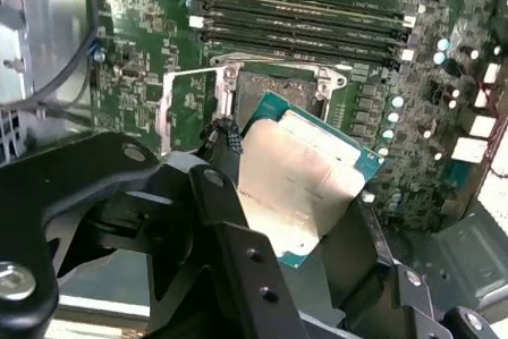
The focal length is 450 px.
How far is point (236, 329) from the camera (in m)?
0.074
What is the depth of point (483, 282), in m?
0.281
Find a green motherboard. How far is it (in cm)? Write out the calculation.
Location: (370, 36)
Opposite edges: (93, 81), (477, 90)
Size in pixels = sqrt((477 - 93)^2 + (90 - 81)^2) = 384 px
Physical size: about 29.2 cm
Distance = focal length * physical size / size in pixels = 450 * 29.2 / 384 = 34.2 cm
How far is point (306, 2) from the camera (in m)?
0.312
